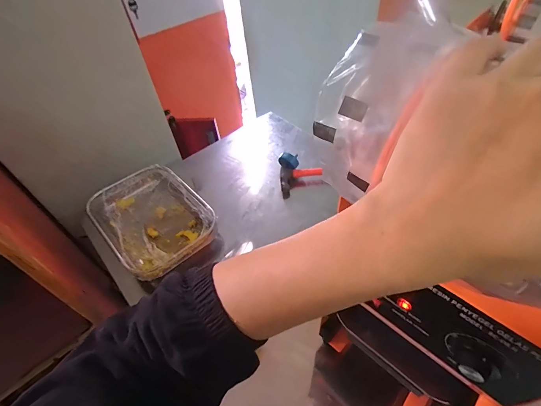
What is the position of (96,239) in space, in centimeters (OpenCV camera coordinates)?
(-55.8, 11.7, 101.2)

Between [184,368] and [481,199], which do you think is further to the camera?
[184,368]

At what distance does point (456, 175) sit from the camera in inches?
4.79

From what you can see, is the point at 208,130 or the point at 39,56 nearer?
the point at 39,56

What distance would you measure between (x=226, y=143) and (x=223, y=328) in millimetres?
879

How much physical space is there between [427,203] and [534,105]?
0.167 feet

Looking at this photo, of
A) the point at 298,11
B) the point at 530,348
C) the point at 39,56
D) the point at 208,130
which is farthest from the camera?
the point at 298,11

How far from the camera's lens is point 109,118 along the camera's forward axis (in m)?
0.860

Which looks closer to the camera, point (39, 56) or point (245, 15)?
point (39, 56)

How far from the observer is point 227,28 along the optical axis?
1480 millimetres

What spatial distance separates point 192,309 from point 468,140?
17.2cm

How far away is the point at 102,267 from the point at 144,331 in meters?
0.828

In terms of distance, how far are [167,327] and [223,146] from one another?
860mm

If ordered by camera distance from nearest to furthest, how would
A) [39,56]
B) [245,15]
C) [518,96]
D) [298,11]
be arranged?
[518,96]
[39,56]
[245,15]
[298,11]

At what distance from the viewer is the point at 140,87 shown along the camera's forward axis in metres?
0.935

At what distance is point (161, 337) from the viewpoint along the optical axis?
19.5 cm

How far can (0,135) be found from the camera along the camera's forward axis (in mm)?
585

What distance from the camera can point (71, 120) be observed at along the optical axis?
72.9 cm

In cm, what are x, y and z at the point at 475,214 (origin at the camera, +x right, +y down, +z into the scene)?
(8.0, 0.5, 11.7)

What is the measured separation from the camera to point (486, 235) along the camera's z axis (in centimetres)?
11.6

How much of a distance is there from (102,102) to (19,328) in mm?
575

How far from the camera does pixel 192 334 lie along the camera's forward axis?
7.34 inches

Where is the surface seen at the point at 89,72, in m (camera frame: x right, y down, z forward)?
(-0.381, -0.276, 0.667)
